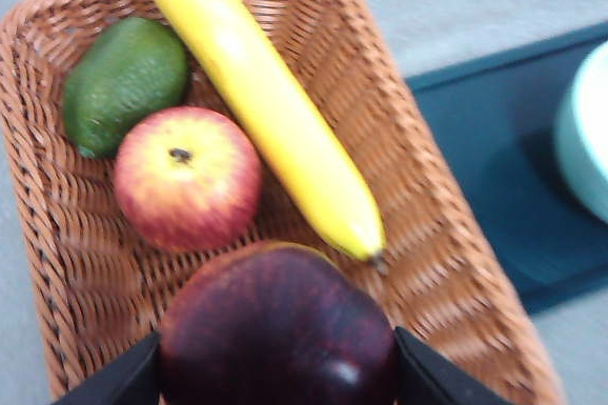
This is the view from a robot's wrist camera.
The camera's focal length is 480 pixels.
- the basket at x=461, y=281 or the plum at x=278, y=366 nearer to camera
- the plum
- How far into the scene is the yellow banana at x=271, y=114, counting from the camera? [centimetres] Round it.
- 25 centimetres
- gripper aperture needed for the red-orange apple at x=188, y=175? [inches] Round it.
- 3 inches
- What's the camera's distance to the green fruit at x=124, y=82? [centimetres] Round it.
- 24 centimetres
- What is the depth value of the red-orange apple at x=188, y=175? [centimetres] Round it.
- 21 centimetres
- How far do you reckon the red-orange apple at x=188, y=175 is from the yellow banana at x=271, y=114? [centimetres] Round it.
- 6 centimetres
